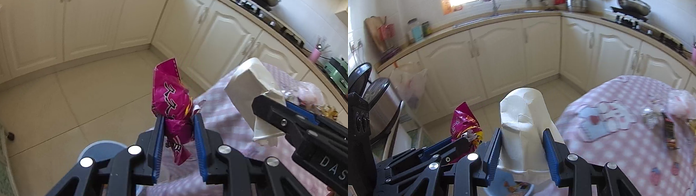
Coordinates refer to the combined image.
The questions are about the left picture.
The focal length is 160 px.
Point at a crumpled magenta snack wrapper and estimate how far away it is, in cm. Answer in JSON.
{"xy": [172, 97], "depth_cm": 12.6}
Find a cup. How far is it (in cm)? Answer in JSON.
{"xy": [251, 92], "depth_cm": 14.2}
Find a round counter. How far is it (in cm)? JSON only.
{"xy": [231, 120], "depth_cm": 26.4}
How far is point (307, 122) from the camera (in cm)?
7.9
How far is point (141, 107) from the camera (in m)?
1.059
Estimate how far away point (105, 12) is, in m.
0.948
